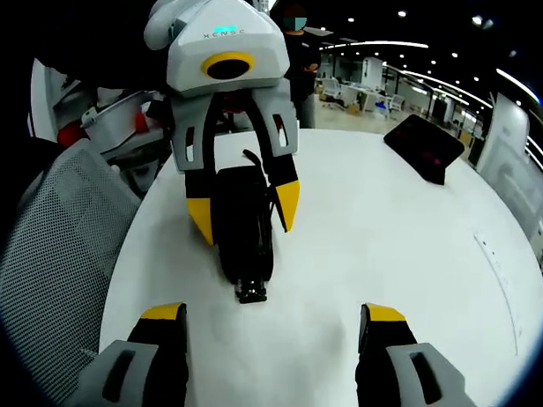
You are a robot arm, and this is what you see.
[request] Depth of pixel column 286, row 243 from the viewer?
[A] 192 millimetres [B] 908 millimetres [C] 418 millimetres
[reply] [A]
[request] Please determine whether pixel column 308, row 134 is closer to the camera than pixel column 152, row 249.
[A] No [B] Yes
[reply] [A]
[request] I'd like the distance from the camera to pixel column 177, row 305.
[A] 93 millimetres [B] 192 millimetres
[reply] [A]
[request] Does pixel column 417, row 109 lie farther from the camera than pixel column 216, row 80?
[A] Yes [B] No
[reply] [A]
